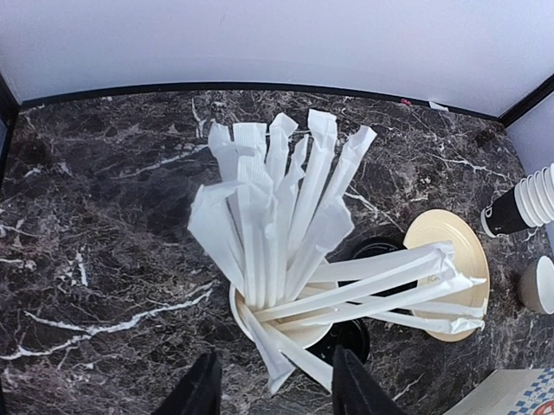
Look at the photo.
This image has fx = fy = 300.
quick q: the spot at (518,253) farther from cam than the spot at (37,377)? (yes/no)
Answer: Yes
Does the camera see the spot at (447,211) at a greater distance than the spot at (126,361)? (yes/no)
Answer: Yes
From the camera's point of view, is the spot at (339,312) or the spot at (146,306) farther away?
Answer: I'd go with the spot at (146,306).
